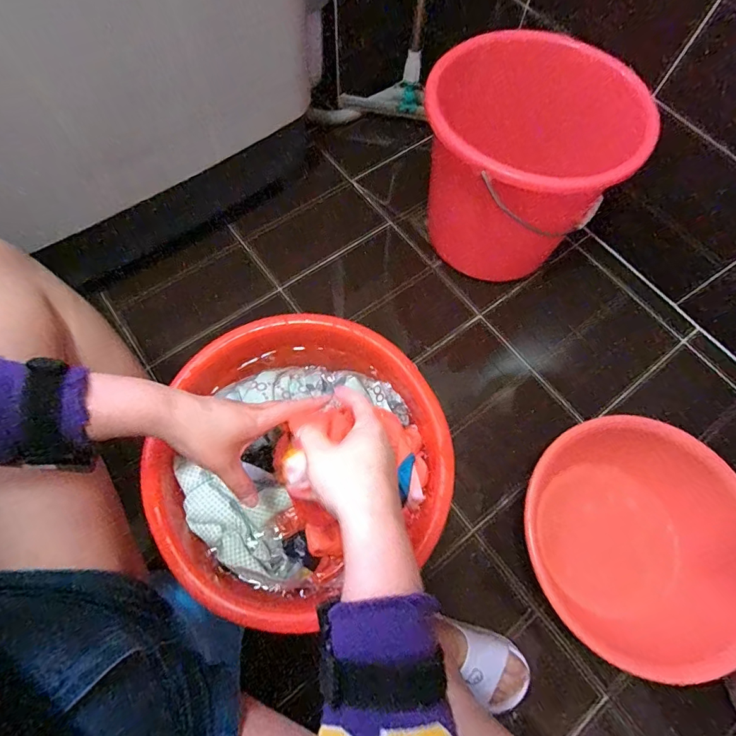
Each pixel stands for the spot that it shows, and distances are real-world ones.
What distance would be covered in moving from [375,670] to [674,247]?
987 mm

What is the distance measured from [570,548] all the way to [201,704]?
2.110 feet

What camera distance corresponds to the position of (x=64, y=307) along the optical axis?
0.446 meters

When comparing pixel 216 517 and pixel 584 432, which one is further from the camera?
pixel 584 432

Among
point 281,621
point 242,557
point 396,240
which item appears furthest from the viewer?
point 396,240

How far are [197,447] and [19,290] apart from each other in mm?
239

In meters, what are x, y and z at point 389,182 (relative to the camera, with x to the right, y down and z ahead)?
(0.061, -0.517, 1.177)

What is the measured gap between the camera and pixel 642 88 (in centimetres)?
65.8

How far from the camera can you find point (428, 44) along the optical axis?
89.1cm

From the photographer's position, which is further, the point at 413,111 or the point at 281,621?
the point at 413,111

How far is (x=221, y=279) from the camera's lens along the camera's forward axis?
95.6 cm

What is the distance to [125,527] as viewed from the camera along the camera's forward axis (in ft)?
1.524

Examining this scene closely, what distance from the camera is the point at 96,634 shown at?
339 mm

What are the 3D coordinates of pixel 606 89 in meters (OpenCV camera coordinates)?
(0.382, -0.445, 0.677)

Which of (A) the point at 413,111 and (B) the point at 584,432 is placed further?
(A) the point at 413,111

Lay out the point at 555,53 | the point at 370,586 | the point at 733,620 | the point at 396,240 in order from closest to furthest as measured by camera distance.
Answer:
the point at 370,586 → the point at 733,620 → the point at 555,53 → the point at 396,240

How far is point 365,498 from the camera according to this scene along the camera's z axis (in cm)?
27.9

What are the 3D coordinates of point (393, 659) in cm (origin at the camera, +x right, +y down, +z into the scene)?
(1.4, 15.6, 22.7)

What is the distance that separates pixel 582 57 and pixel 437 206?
322 millimetres

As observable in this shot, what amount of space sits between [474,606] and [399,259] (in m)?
0.693

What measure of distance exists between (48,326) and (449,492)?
0.454m

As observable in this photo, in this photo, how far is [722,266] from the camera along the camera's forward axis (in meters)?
0.834

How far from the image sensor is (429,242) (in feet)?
3.086
